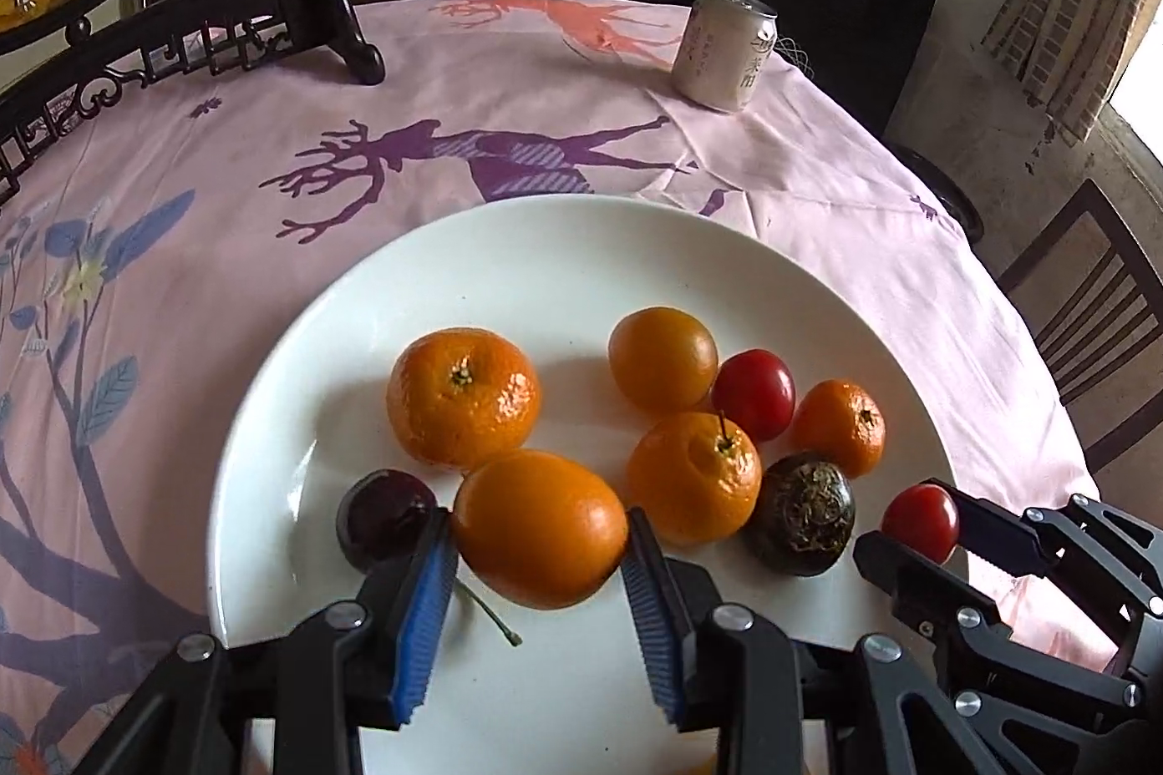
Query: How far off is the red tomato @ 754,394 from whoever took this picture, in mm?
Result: 161 millimeters
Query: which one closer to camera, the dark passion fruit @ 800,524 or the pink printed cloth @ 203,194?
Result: the dark passion fruit
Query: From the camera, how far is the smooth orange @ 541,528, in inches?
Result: 4.0 inches
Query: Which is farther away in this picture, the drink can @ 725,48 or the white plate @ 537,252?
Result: the drink can
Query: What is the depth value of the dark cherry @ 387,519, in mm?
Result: 127 millimeters
